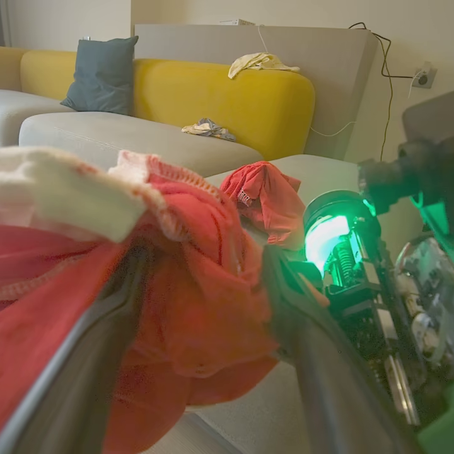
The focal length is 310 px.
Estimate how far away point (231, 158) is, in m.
1.167
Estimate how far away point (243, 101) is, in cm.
141.1
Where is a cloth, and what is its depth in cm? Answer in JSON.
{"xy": [261, 190], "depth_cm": 51.2}
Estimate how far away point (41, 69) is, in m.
2.261
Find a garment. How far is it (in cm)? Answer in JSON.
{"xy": [261, 60], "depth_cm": 144.3}
